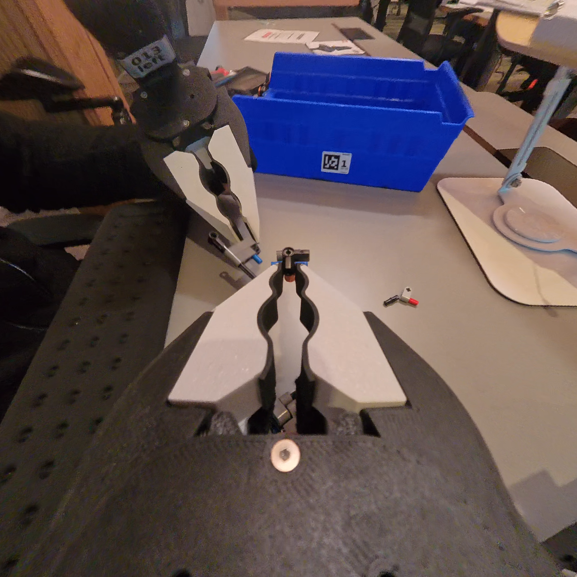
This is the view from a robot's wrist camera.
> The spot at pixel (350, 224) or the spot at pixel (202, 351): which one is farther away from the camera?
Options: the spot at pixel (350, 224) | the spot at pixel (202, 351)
the spot at pixel (350, 224)
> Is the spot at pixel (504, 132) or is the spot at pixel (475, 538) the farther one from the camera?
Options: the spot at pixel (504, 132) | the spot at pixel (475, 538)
the spot at pixel (504, 132)
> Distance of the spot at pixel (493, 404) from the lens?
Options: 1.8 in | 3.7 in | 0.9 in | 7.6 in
7.6 in
